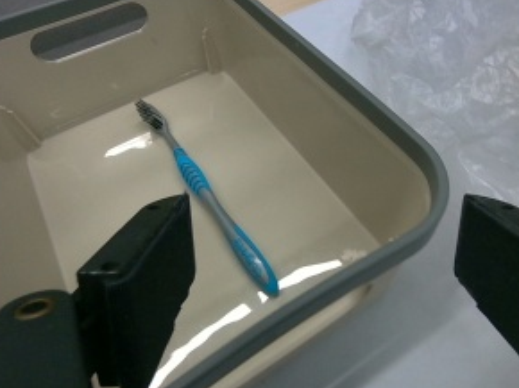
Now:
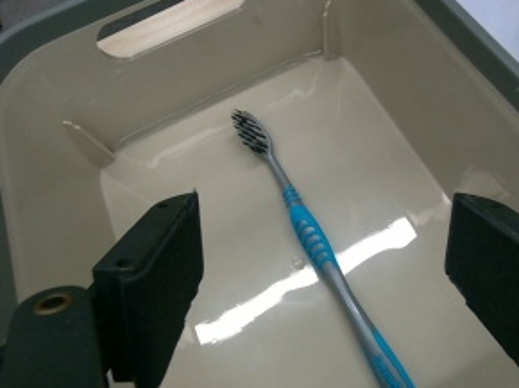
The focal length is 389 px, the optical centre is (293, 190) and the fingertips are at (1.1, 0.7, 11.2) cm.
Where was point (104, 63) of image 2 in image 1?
[36, 63]
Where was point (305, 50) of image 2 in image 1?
[194, 66]
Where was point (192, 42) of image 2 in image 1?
[105, 52]
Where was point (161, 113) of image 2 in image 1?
[81, 110]
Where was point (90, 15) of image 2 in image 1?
[26, 25]
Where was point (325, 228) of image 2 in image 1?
[204, 172]
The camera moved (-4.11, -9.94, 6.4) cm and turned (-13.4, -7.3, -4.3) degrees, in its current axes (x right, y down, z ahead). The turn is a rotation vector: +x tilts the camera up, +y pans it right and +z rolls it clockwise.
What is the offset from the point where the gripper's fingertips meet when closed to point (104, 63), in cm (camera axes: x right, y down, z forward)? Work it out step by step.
Match in image 1: (36, 63)
Lens distortion: small
Without the rotation = (36, 63) rotated by (13.4, 7.3, 4.3) degrees = (92, -52)
Parallax in y = -52 − 63 = -115 px
Pixels from centre = -52 − 190 = -242 px
Depth = (focal length × move down − pixels from centre × move ahead) ÷ parallax = (389 × (-9.94) − (-242) × 6.4) ÷ (-115) = (-3866.66 − (-1548.8)) ÷ (-115) = -2317.86 ÷ (-115) = 20.2 cm
Right of the camera = (x − centre x) × depth ÷ focal length = (104 − 293) × 20.2 ÷ 389 = -9.8 cm
Down from the camera = (y − centre y) × depth ÷ focal length = (63 − 190) × 20.2 ÷ 389 = -6.6 cm
From the fingertips = (right, down, depth) − fingertips = (-9.8, -6.6, 20.2) − (1.1, 0.7, 11.2) = (-10.9, -7.3, 9.0) cm
Between the fingers? no
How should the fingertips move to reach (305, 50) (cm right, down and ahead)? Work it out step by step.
Match in image 1: (194, 66)
Lens distortion: small
Without the rotation = (194, 66) rotated by (13.4, 7.3, 4.3) degrees = (251, -46)
Parallax in y = -46 − 50 = -96 px
Pixels from centre = -46 − 190 = -236 px
Depth = (focal length × move down − pixels from centre × move ahead) ÷ parallax = (389 × (-9.94) − (-236) × 6.4) ÷ (-96) = (-3866.66 − (-1510.4)) ÷ (-96) = -2356.26 ÷ (-96) = 24.5 cm
Right of the camera = (x − centre x) × depth ÷ focal length = (305 − 293) × 24.5 ÷ 389 = 0.8 cm
Down from the camera = (y − centre y) × depth ÷ focal length = (50 − 190) × 24.5 ÷ 389 = -8.8 cm
From the fingertips = (right, down, depth) − fingertips = (0.8, -8.8, 24.5) − (1.1, 0.7, 11.2) = (-0.3, -9.5, 13.3) cm
Between the fingers? no
